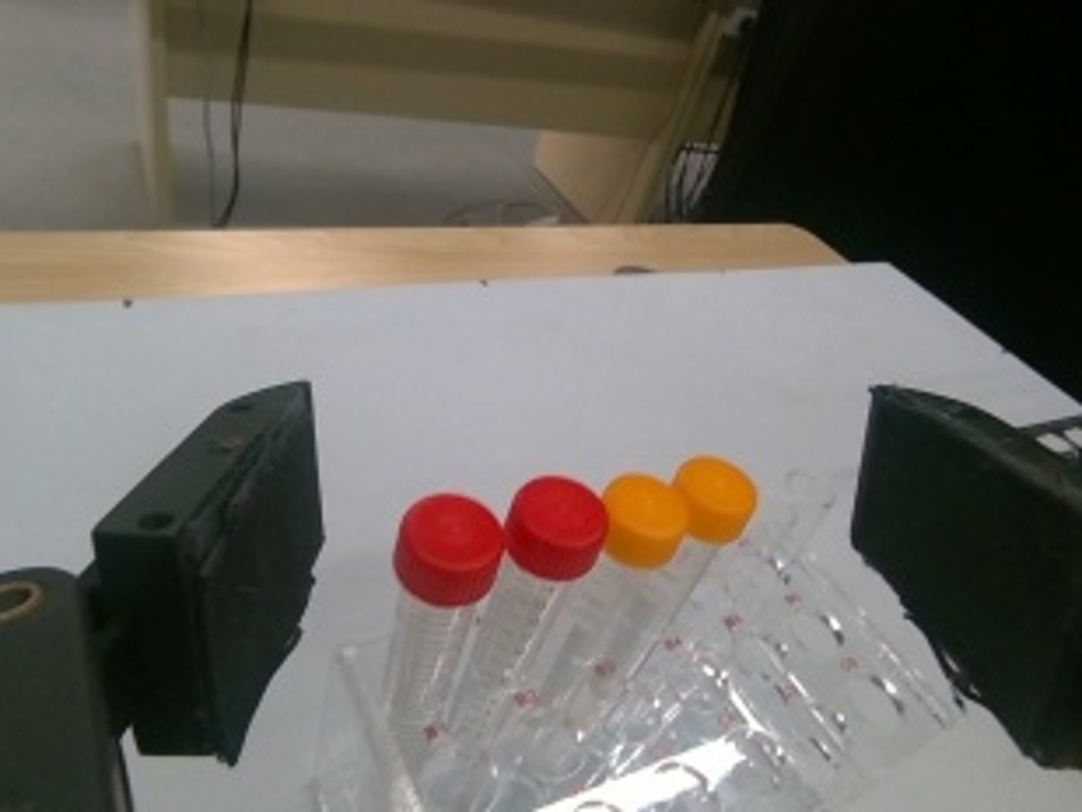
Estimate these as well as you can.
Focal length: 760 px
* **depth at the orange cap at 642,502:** 17.6 centimetres.
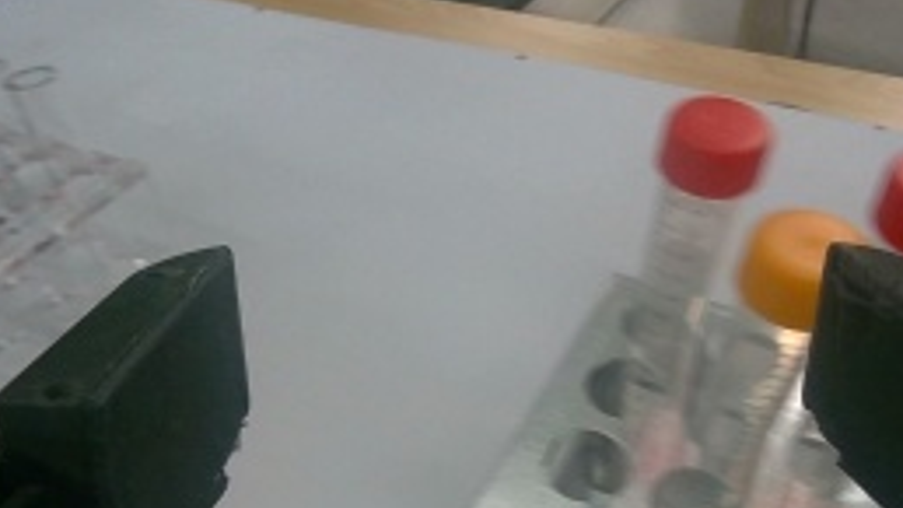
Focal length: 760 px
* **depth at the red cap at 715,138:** 14.5 centimetres.
